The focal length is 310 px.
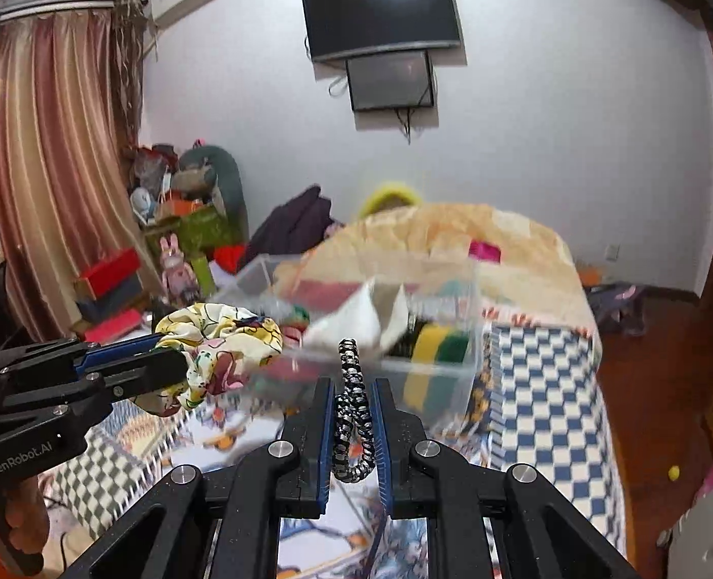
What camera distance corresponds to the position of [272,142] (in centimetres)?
161.1

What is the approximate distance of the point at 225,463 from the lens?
0.216 meters

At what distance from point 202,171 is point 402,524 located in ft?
6.290

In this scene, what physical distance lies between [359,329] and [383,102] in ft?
4.744

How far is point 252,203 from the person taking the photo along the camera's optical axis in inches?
71.81

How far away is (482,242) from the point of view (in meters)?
0.761

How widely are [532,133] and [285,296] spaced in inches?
58.45

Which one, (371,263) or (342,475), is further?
(371,263)

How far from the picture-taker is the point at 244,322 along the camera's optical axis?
169 mm

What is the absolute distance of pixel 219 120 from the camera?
159.9 cm

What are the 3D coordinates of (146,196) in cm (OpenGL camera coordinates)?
(-133.4, 62.4, -163.3)

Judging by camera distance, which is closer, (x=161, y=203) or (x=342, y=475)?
(x=342, y=475)

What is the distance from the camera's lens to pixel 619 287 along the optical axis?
42.68 inches

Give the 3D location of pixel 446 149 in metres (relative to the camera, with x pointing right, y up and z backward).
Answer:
(0.441, 0.699, -1.409)

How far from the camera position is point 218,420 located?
0.846 ft

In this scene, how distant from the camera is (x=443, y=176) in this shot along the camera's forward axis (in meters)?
1.483

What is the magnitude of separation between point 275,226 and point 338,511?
0.934 m

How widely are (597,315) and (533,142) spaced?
868 mm

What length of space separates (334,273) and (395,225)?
548 mm

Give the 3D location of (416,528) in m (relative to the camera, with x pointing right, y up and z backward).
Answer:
(0.040, -0.152, -0.157)

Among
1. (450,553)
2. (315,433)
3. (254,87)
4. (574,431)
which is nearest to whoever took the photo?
(450,553)

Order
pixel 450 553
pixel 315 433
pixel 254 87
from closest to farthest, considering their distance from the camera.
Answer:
pixel 450 553, pixel 315 433, pixel 254 87
